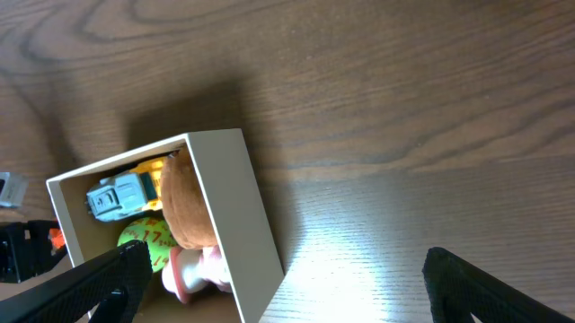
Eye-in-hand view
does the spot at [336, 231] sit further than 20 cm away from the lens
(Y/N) Y
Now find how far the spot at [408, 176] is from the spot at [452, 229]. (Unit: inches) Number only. 2.6
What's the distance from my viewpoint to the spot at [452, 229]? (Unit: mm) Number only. 285
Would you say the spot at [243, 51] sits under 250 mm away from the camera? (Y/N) N
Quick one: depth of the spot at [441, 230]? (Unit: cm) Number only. 28.8
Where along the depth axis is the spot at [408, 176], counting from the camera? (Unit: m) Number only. 0.291
